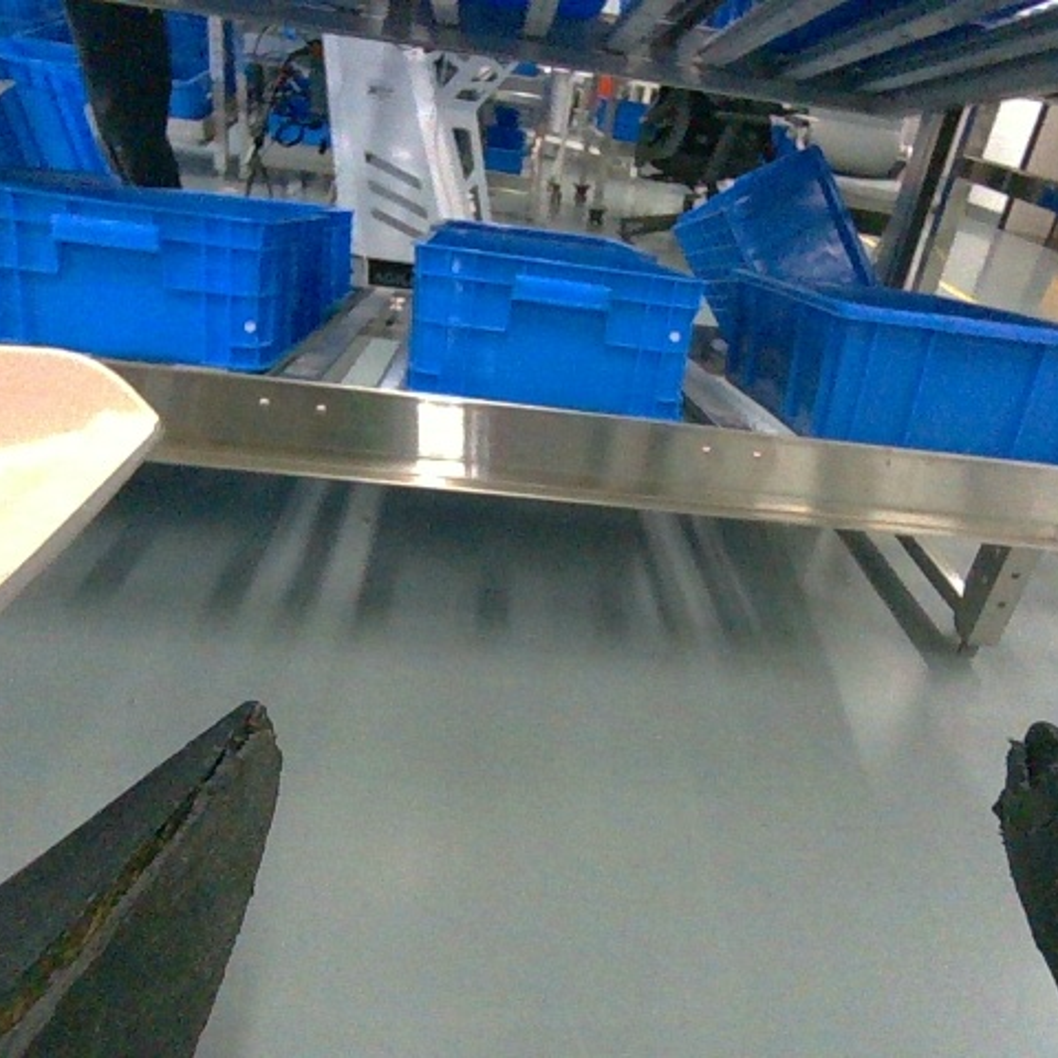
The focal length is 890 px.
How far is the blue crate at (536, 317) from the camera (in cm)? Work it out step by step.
True size ≈ 30.4 cm
Edge pixels: (415, 302), (688, 336)
Size in pixels = √((688 - 415)² + (336 - 302)²) = 275 px
Depth = focal length · true size / size in pixels = 890 · 30.4 / 275 = 98.4 cm
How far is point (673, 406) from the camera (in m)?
1.041
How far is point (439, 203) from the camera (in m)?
2.347
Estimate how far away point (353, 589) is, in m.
1.284
